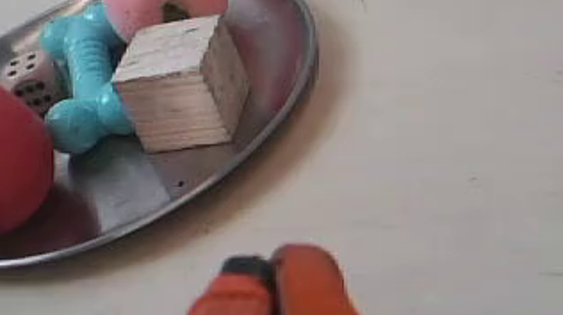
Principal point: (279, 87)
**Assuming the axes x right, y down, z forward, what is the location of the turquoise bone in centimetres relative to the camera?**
(-11.6, -1.5, 52.1)

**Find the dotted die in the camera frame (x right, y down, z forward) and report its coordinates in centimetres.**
(-15.2, -0.5, 54.5)

